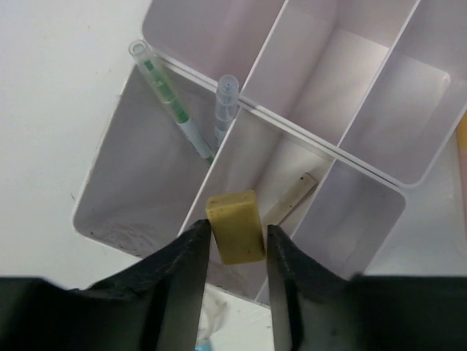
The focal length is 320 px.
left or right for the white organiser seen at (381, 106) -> right
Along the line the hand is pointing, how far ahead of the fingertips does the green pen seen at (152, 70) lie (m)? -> 0.048
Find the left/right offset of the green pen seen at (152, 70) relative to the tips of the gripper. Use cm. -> left by 3.7
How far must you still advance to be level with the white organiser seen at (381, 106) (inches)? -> 4.7
